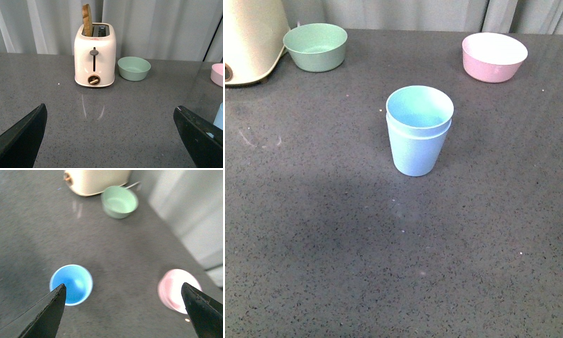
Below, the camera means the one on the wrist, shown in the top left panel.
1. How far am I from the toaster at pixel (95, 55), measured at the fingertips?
Looks like 34.9 cm.
